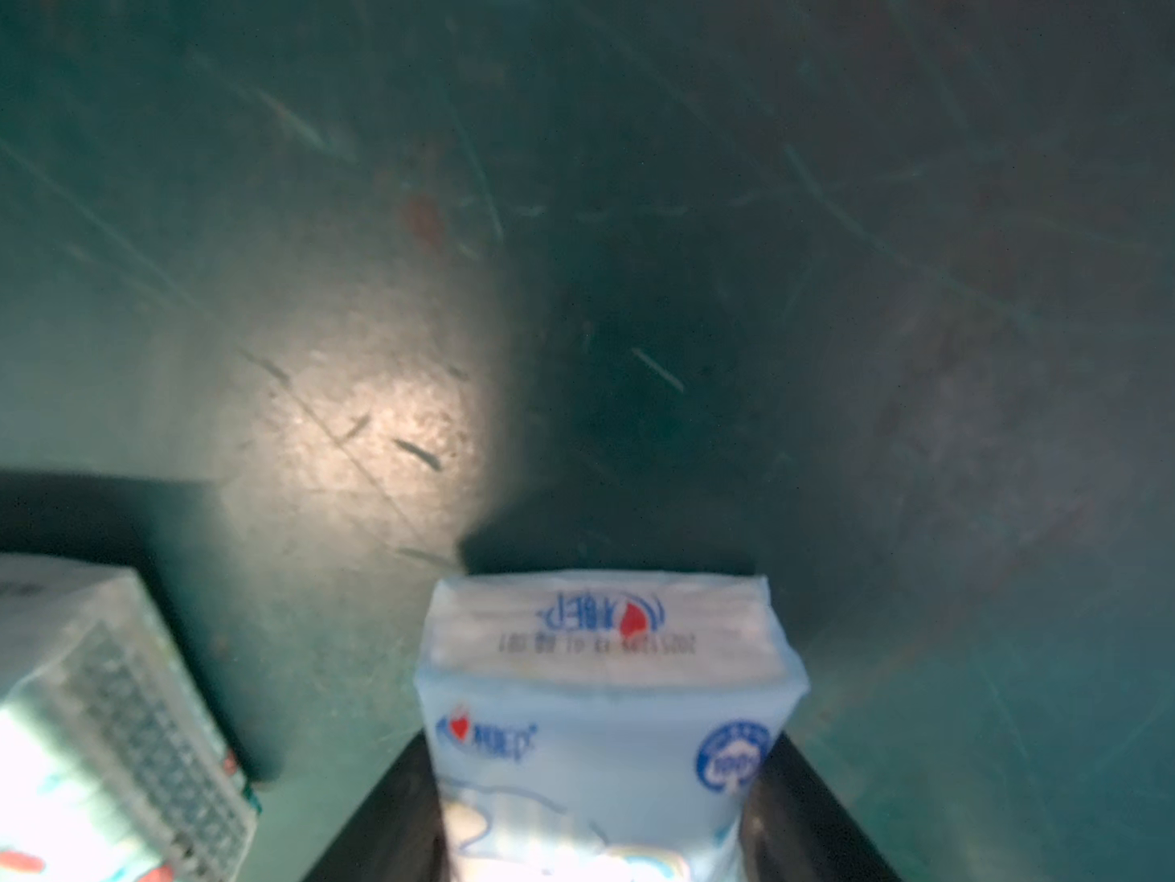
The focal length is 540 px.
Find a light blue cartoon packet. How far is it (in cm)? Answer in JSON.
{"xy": [609, 691], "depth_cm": 7.2}
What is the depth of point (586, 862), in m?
0.080
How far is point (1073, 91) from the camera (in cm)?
5.9
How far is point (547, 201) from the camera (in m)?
0.065
